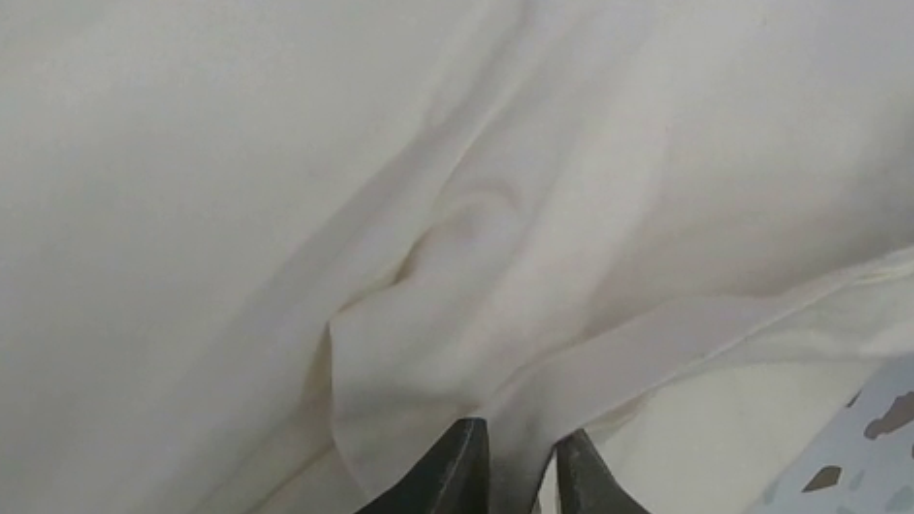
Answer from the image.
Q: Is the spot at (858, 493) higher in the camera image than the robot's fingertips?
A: no
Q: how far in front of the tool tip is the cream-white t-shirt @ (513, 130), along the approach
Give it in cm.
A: 6.4 centimetres
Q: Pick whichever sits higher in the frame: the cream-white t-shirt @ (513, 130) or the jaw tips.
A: the cream-white t-shirt @ (513, 130)
